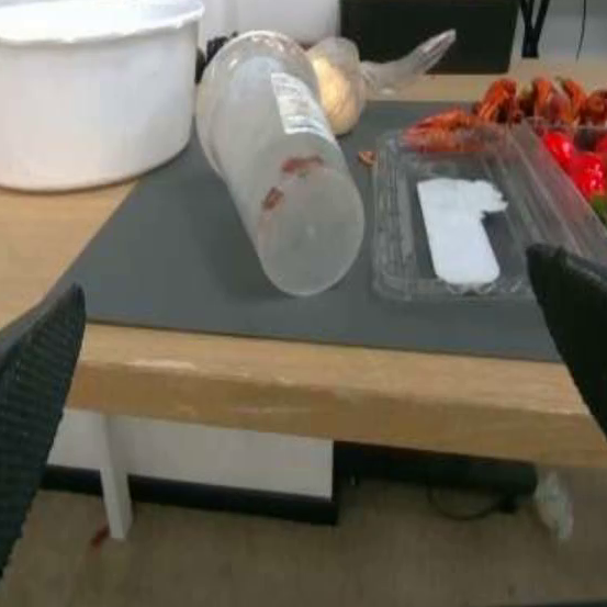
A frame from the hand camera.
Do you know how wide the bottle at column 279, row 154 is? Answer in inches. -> Measured across, the bottle at column 279, row 154 comes to 2.7 inches.
